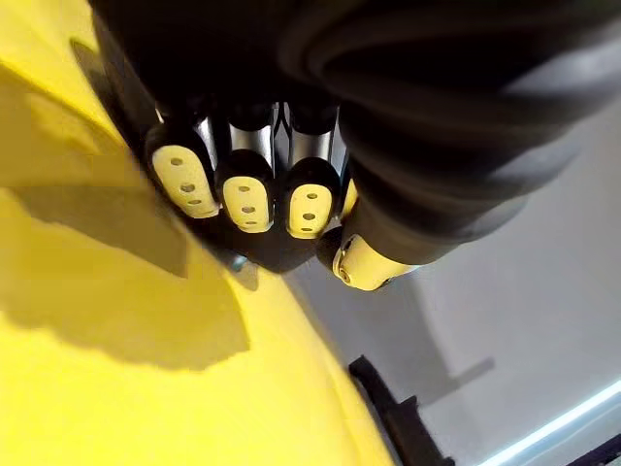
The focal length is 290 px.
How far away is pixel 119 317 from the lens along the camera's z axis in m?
0.066

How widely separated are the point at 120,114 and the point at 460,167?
0.137 meters

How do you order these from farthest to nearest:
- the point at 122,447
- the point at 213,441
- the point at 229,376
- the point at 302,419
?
1. the point at 302,419
2. the point at 229,376
3. the point at 213,441
4. the point at 122,447

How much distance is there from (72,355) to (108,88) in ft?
0.409

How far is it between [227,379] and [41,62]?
0.112m

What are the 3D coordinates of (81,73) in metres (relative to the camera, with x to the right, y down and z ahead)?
(-0.090, -0.064, 0.111)

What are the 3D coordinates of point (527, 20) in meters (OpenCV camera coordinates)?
(0.030, -0.032, 0.041)

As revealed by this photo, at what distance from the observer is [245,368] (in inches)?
4.28

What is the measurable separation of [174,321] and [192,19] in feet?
0.264

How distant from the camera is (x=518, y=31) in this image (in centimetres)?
4.2

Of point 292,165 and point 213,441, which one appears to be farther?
point 292,165

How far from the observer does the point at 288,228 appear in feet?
0.393

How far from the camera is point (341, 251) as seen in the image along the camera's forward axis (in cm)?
11.4

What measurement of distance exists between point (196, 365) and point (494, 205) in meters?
0.087

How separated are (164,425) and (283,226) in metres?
0.107

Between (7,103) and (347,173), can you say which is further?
(347,173)

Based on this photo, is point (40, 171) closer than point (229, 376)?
Yes

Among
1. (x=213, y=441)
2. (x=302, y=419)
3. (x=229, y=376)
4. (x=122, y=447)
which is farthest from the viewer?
(x=302, y=419)

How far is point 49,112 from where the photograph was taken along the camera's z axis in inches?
3.12

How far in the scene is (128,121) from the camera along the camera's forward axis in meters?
0.123

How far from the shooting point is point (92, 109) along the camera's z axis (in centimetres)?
9.6

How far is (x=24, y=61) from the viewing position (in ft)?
0.261

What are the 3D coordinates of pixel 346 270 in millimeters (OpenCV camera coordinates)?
(11, 11, 113)
